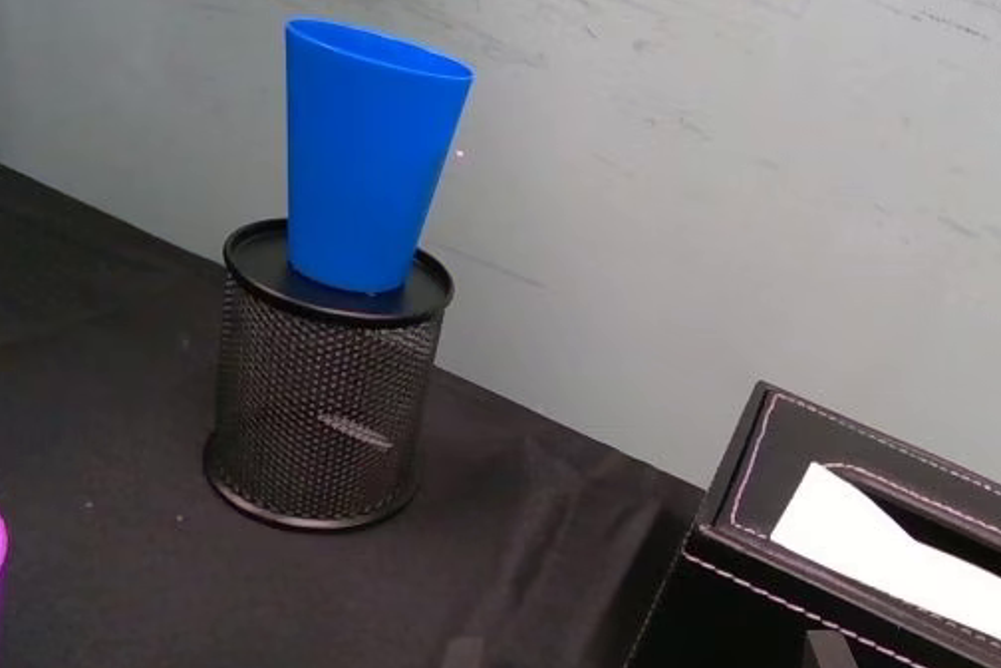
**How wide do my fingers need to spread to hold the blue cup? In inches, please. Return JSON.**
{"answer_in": 2.0}

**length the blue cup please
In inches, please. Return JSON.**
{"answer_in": 3.7}

